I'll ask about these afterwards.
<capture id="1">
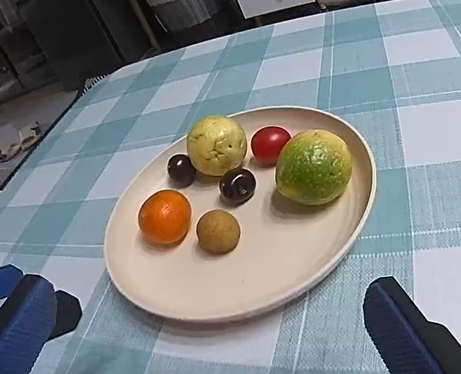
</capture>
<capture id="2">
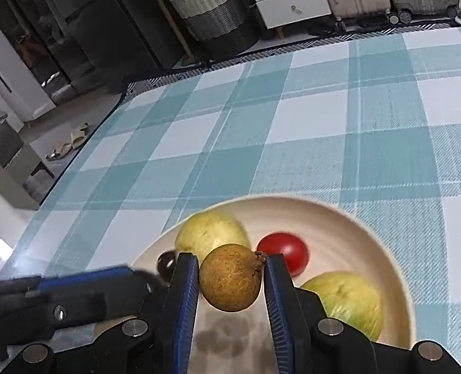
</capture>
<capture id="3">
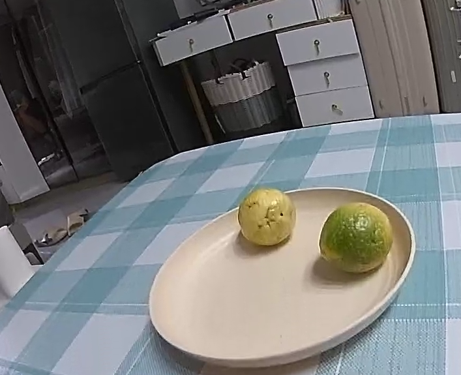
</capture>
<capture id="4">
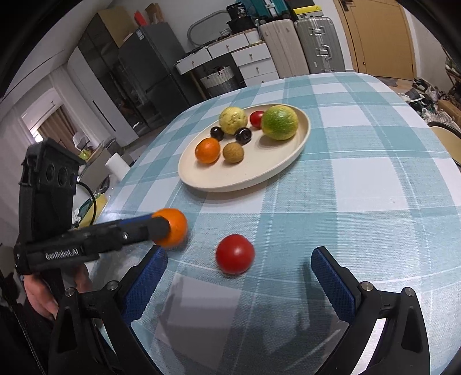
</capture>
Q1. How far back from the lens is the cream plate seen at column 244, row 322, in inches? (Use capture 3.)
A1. I'd say 10.3 inches.

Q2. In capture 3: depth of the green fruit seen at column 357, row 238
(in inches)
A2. About 9.7 inches.

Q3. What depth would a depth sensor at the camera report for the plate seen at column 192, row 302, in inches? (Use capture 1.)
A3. 9.6 inches or so.

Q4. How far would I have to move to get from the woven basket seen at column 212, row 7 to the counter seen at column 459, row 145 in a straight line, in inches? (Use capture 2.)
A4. ~64.5 inches

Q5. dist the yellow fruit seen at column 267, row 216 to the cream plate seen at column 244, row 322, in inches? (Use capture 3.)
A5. Straight line: 3.5 inches.

